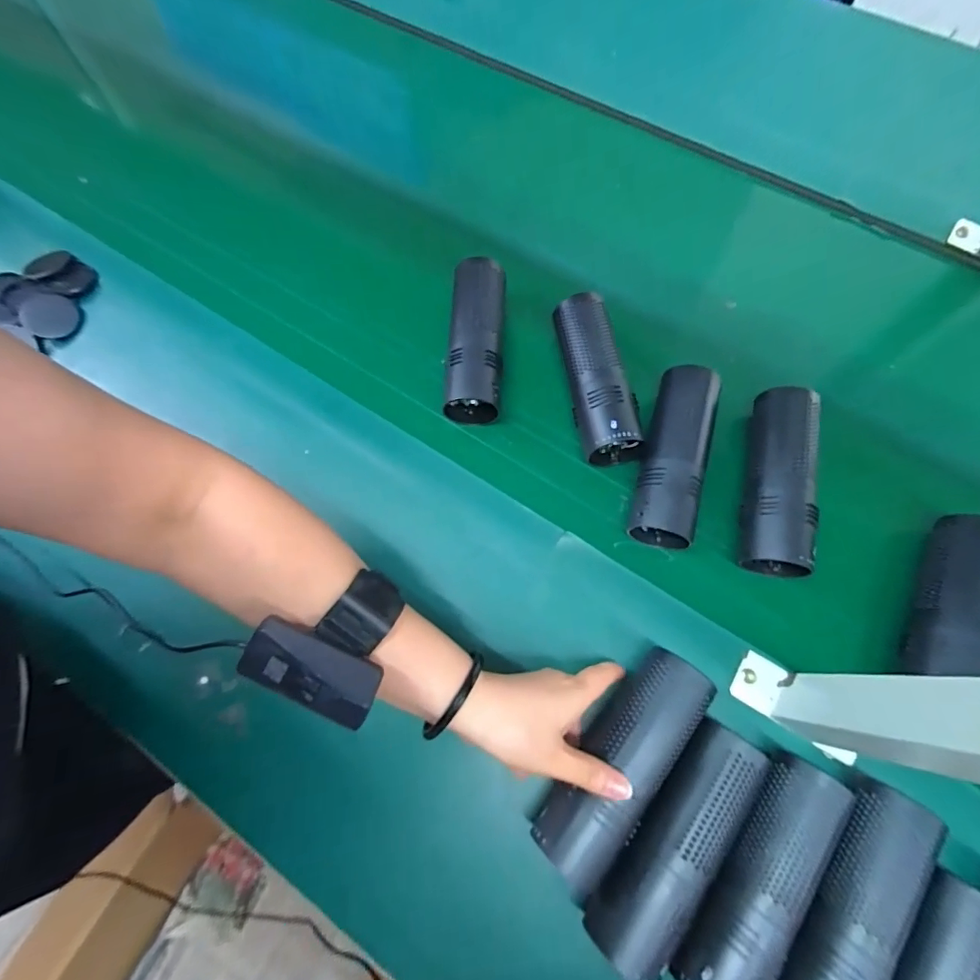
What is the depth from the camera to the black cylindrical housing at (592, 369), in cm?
47.9
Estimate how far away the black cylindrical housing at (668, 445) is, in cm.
44.9
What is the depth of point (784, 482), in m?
0.41
